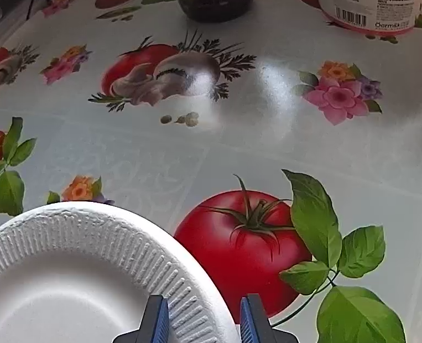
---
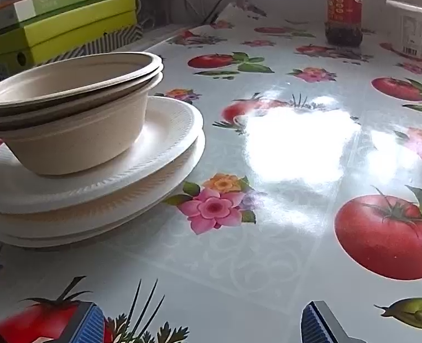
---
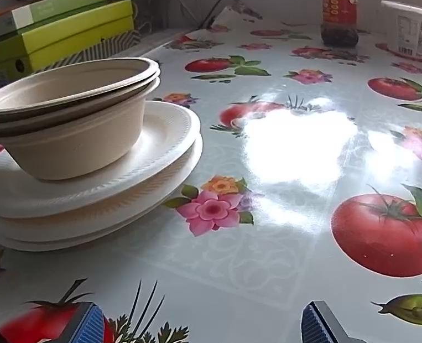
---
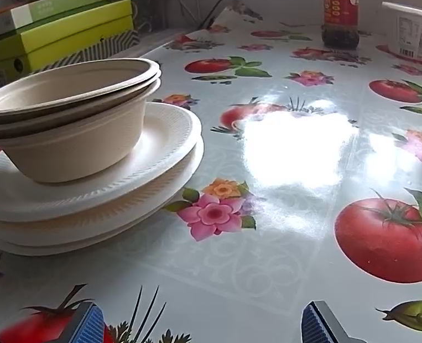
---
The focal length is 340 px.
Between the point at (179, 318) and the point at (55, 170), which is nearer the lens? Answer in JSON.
{"value": "point at (179, 318)"}
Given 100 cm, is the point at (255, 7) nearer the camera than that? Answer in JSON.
{"value": true}
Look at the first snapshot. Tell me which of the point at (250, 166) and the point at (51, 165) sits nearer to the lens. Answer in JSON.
{"value": "point at (250, 166)"}
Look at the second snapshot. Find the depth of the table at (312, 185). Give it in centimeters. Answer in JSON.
{"value_cm": 21.1}
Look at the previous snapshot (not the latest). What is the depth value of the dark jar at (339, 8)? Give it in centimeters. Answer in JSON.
{"value_cm": 49.0}
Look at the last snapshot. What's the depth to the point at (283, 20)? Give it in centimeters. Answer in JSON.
{"value_cm": 72.0}
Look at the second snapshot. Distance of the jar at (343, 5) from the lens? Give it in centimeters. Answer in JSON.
{"value_cm": 48.3}
